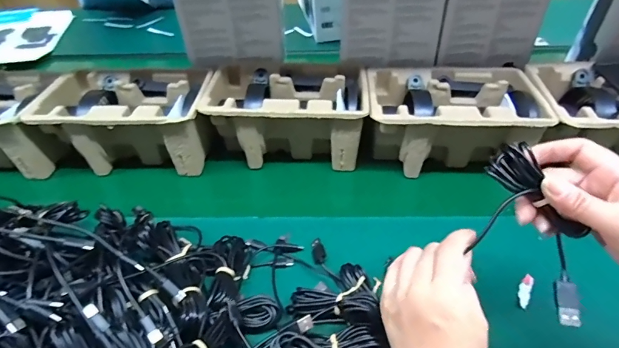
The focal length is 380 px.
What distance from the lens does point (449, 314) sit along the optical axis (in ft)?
0.84

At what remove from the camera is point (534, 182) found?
11.02 inches

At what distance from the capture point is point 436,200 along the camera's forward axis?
549 mm

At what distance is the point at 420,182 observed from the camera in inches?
21.86

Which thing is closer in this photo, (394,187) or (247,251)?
(247,251)

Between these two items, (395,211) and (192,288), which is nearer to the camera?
(192,288)

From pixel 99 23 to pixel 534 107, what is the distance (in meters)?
1.06

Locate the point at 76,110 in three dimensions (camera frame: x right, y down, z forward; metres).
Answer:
(-0.322, -0.088, 0.528)

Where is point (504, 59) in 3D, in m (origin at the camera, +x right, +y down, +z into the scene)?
(0.305, -0.179, 0.596)

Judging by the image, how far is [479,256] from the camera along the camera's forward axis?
42.5cm

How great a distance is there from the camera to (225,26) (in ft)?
1.90

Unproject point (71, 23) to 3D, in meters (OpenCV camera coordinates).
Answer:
(-0.644, -0.409, 1.033)

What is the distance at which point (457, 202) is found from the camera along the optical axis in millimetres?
539

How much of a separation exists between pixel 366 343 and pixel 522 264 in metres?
0.22

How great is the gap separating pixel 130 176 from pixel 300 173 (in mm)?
256

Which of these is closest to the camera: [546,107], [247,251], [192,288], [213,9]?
[192,288]

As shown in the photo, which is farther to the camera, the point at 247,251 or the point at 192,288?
the point at 247,251

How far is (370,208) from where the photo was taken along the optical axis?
57.3 cm

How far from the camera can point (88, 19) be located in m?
1.05

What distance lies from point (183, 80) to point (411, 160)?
1.151 ft

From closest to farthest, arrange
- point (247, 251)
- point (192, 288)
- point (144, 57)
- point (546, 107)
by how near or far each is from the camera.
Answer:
point (192, 288) < point (247, 251) < point (546, 107) < point (144, 57)

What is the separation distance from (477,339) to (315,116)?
31.4cm

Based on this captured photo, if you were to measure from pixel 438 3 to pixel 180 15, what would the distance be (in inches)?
14.75
